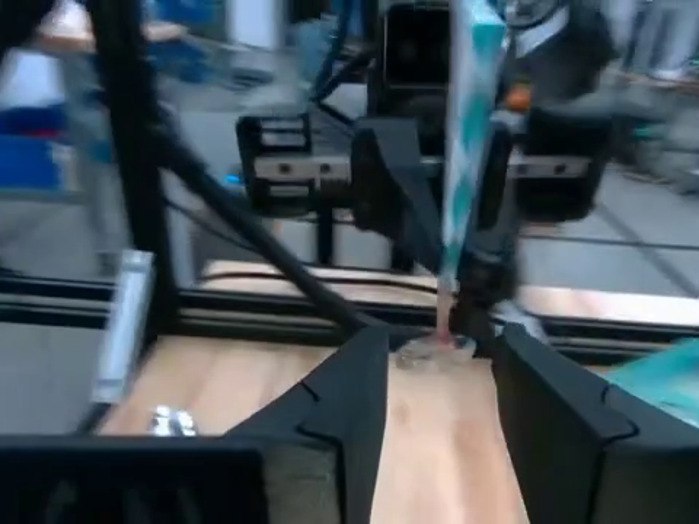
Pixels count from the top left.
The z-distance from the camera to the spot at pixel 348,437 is 0.065 meters.
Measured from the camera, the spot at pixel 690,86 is 3.959 meters away.
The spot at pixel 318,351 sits 0.548 meters from the camera.
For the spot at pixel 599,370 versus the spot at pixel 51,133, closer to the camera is the spot at pixel 599,370.
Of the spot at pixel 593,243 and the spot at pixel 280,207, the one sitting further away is the spot at pixel 593,243.
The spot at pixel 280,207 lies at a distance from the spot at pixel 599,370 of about 0.448 meters.
